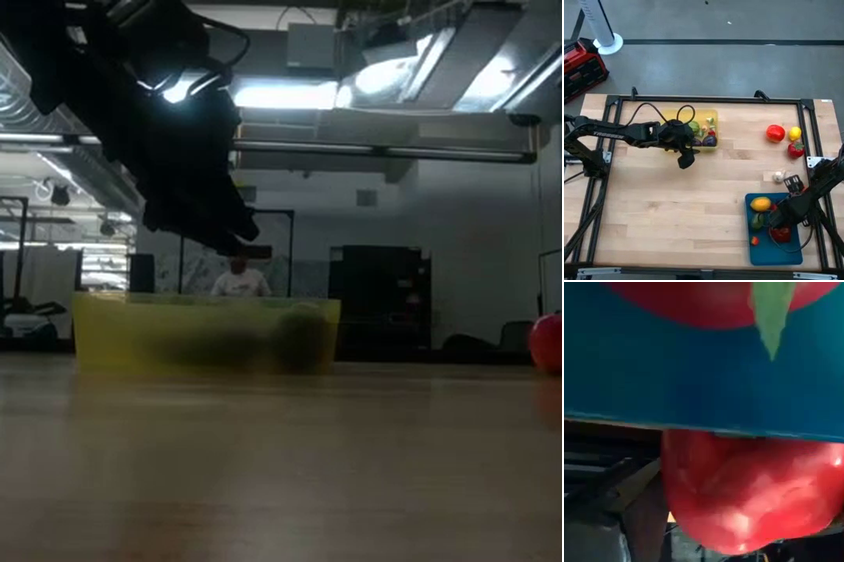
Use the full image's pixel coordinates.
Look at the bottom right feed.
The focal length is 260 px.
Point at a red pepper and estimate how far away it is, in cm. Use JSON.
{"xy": [756, 490], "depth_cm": 7.9}
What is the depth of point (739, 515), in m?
0.08
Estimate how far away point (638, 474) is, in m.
0.09
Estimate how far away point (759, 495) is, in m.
0.08
